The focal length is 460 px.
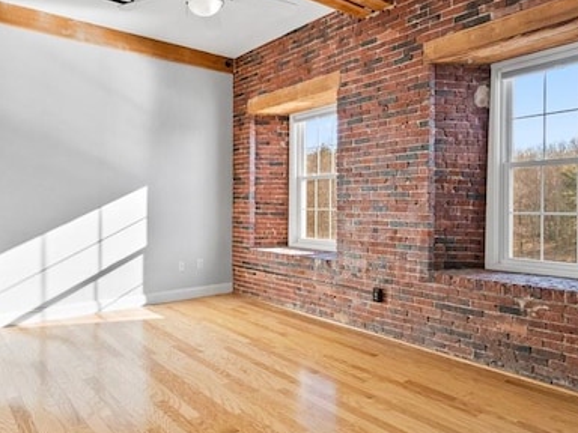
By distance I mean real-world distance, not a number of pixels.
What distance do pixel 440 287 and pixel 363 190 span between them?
42.7 inches

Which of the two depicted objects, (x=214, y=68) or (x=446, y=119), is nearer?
(x=446, y=119)

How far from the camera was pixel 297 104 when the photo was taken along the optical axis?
16.8ft

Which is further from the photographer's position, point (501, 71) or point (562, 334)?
point (501, 71)

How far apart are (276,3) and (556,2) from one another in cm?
221

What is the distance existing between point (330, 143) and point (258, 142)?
2.94 feet

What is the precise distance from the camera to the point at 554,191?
3.58m

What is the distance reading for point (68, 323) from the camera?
4119mm

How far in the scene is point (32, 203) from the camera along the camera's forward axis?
408cm

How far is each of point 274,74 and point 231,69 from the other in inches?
32.0

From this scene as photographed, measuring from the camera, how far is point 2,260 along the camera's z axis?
3.92 meters

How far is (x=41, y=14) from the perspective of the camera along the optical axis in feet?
13.4

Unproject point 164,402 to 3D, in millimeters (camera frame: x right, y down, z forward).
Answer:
(-717, 1066, 2602)

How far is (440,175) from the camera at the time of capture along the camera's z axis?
378 cm

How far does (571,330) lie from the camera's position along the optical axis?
3.02 metres

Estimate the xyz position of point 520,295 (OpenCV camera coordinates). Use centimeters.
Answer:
(150, 52, 323)

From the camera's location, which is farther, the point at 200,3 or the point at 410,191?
the point at 410,191

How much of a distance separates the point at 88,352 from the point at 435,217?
2.87 m

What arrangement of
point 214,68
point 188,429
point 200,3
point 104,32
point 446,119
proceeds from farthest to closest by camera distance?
1. point 214,68
2. point 104,32
3. point 446,119
4. point 200,3
5. point 188,429

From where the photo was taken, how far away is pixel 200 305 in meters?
4.98

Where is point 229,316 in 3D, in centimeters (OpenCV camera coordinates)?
(-60, 99, 457)

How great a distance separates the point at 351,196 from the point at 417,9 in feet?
5.31

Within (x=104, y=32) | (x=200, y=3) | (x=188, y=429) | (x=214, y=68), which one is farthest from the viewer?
(x=214, y=68)
